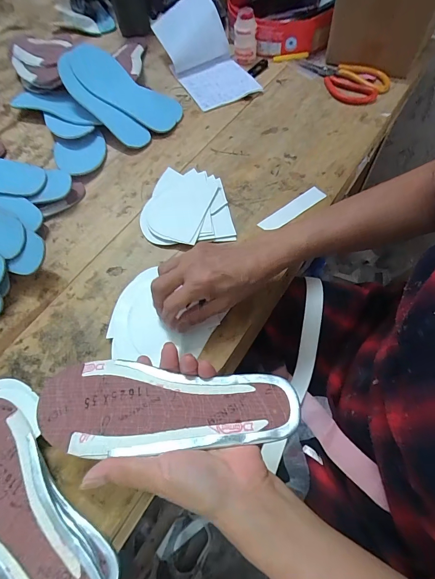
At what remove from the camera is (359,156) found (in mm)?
513

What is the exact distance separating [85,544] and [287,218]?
1.428ft

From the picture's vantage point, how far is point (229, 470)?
240mm

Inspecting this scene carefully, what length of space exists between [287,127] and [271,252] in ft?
1.094

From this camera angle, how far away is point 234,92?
0.610m

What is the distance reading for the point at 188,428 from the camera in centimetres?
26.6

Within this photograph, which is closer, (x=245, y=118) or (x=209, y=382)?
(x=209, y=382)

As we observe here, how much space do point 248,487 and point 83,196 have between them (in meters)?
0.467

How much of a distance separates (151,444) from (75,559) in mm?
126

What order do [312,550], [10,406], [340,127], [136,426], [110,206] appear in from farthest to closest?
[340,127] > [110,206] > [10,406] > [136,426] > [312,550]

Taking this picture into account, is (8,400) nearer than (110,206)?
Yes

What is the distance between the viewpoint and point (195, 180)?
504 mm

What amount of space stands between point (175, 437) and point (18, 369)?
234 millimetres

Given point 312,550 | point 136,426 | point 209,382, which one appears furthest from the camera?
point 209,382

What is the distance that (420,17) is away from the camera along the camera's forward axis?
561mm

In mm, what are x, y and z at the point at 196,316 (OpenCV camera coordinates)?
(-23, 29, 347)

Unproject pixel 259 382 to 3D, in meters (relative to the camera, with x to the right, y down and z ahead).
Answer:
(0.039, 0.087, 0.294)

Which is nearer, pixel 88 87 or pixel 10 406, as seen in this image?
pixel 10 406

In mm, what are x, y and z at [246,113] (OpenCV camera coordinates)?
(54, -327, 587)

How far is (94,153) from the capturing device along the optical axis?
54.3 centimetres

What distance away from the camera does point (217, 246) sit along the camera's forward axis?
1.190ft

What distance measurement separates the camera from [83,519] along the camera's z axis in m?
0.296

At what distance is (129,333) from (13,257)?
7.10 inches
